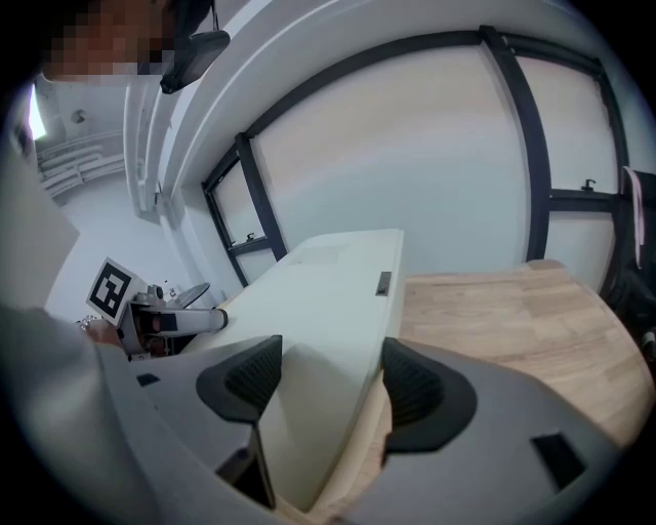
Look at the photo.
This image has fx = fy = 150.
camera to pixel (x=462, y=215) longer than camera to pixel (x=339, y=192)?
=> Nope
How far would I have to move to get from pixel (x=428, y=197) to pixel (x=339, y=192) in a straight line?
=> 48 cm
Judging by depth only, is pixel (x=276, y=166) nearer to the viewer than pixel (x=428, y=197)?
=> Nope
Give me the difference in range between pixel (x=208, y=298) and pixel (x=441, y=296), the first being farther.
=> 143 cm
